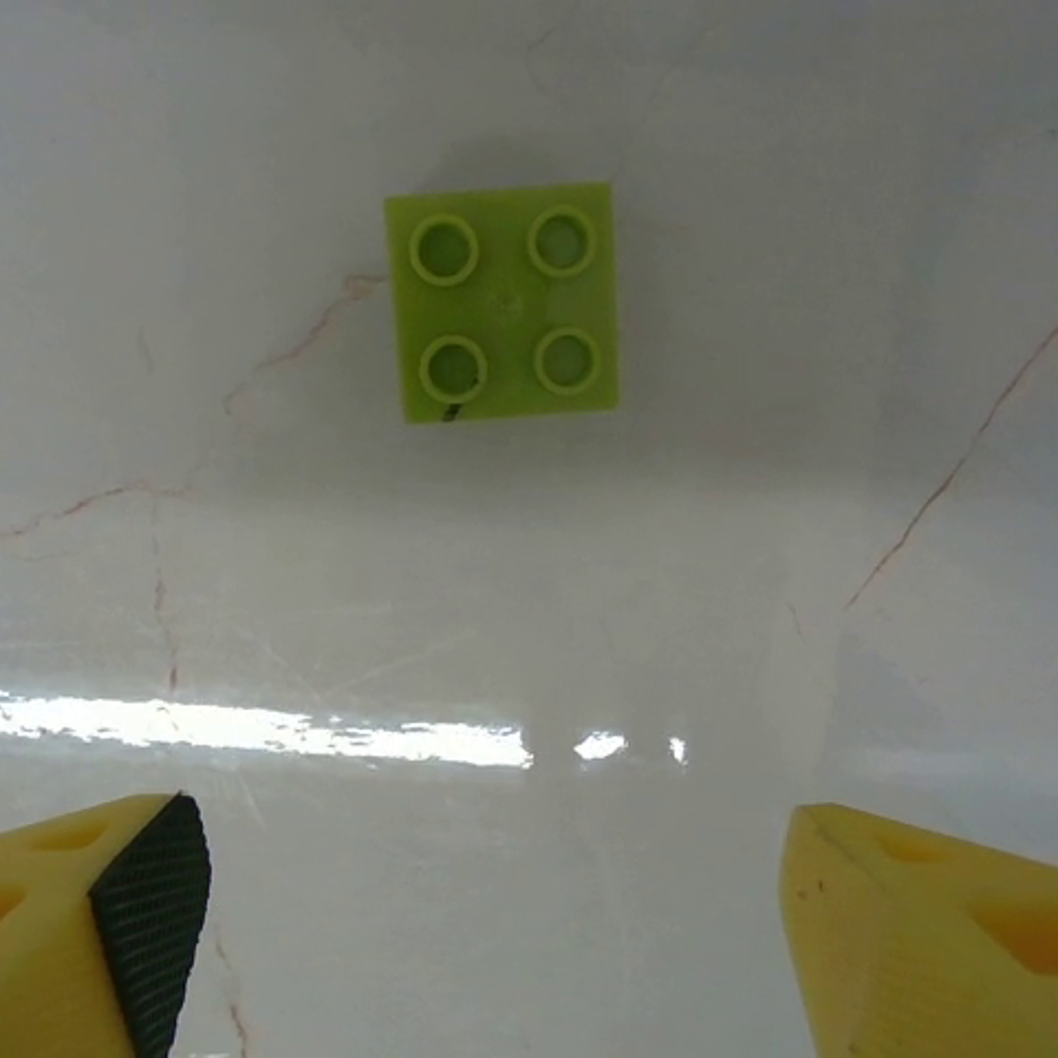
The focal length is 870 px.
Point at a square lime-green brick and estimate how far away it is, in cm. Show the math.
Position in the image: (501, 274)
Edge pixels: (497, 189), (512, 416)
Size in the image = sqrt((512 - 497)^2 + (416 - 189)^2) = 227 px
Physical size: about 3.1 cm
Depth = focal length * physical size / size in the image = 870 * 3.1 / 227 = 11.9 cm
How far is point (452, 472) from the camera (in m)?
0.148
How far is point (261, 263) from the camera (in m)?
0.138
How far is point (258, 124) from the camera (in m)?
0.133
